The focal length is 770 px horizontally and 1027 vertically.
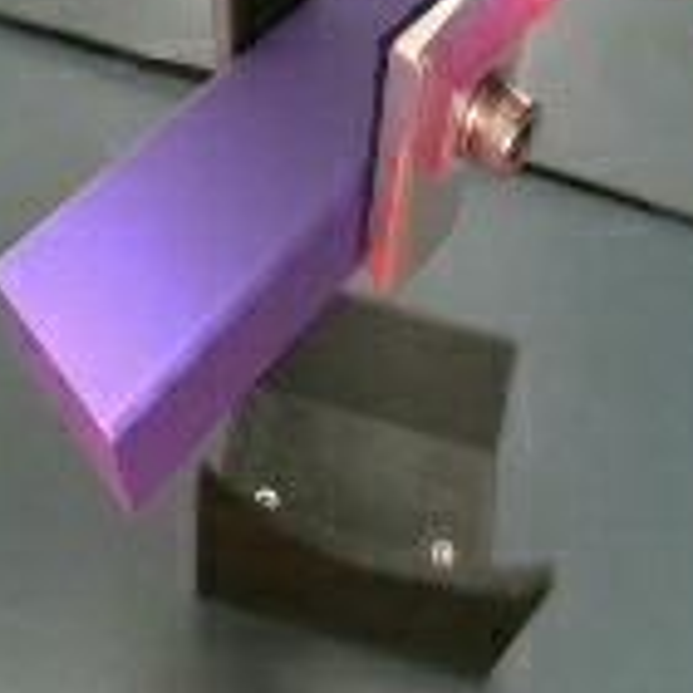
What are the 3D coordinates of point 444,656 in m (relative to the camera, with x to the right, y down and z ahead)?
(0.038, 0.091, 0.307)

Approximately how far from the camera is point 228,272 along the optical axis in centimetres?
13.4

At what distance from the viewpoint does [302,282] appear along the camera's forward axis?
0.476 feet

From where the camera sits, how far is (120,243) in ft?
0.435

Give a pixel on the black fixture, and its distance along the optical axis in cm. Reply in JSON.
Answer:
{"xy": [351, 498], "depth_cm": 33.5}

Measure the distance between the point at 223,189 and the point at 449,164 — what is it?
4.1 cm

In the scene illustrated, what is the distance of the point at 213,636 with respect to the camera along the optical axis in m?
0.306

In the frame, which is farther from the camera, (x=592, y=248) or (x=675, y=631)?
(x=592, y=248)

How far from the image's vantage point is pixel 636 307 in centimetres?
42.1

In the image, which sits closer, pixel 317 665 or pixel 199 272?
pixel 199 272

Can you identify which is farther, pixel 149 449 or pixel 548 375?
pixel 548 375

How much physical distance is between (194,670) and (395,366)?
13.1 centimetres

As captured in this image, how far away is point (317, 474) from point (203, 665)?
3.03 inches

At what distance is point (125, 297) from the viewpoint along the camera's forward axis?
0.420 ft

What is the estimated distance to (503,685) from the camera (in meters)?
0.317

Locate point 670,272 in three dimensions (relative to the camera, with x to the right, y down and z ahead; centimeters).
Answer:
(17.7, -3.1, 43.7)

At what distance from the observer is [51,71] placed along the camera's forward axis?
428mm

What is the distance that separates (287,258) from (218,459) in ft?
0.693
